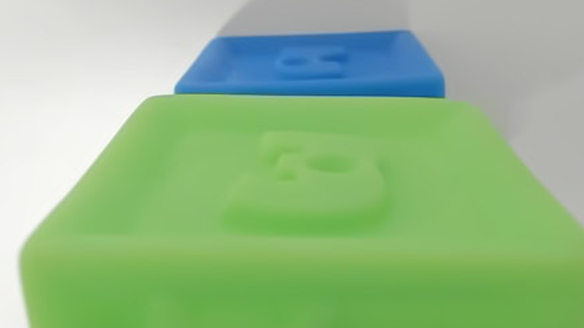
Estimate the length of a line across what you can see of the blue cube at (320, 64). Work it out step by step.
True size ~ 5.4 cm
Endpoints: (193, 64), (434, 64)
Size in the image = 434 - 193 = 241 px
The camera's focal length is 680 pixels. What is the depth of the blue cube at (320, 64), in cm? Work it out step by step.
Depth = focal length * true size / size in the image = 680 * 5.4 / 241 = 15.2 cm
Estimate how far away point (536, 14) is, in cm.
18.2
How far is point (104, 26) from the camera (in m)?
0.18
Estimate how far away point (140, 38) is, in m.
0.18
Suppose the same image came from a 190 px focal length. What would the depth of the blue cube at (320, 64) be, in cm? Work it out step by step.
Depth = focal length * true size / size in the image = 190 * 5.4 / 241 = 4.3 cm
